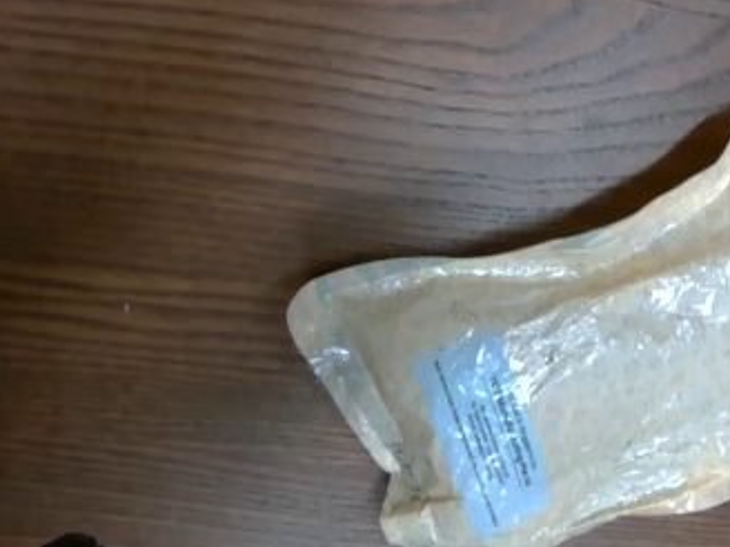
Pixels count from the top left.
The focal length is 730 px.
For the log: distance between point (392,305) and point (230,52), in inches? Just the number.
4.2
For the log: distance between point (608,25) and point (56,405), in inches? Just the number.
10.1
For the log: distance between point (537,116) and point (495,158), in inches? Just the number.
0.9
